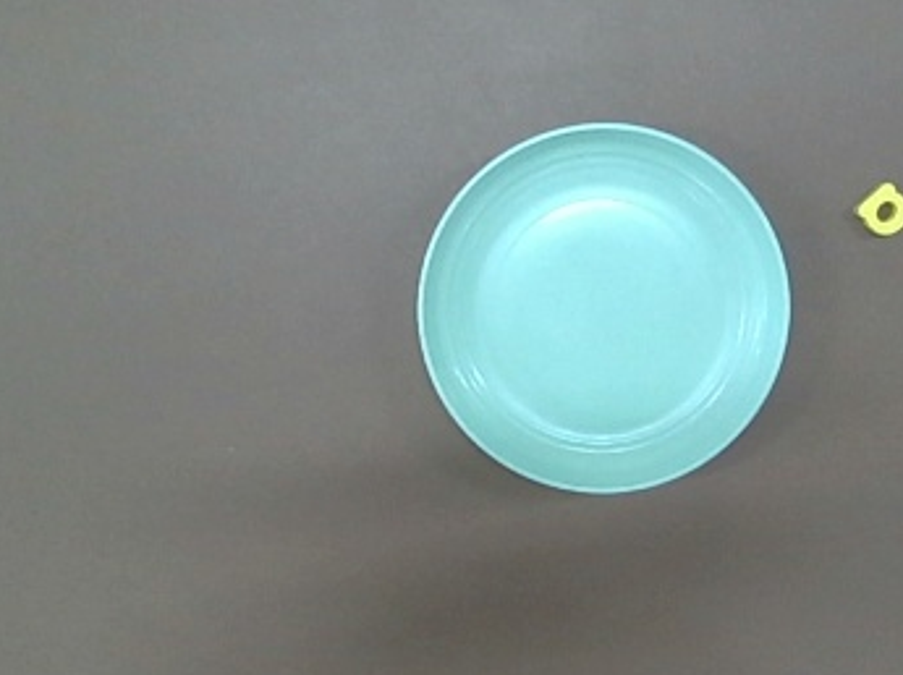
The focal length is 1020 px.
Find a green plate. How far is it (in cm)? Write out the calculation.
Position in the image: (608, 286)
Edge pixels: (420, 307), (789, 307)
Size in the image = 789 − 420 = 369 px
Real size ≈ 19.6 cm
Depth = focal length × real size ÷ size in the image = 1020 × 19.6 ÷ 369 = 54.2 cm
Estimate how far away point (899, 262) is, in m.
0.563
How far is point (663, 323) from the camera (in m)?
0.558
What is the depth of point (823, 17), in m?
0.543
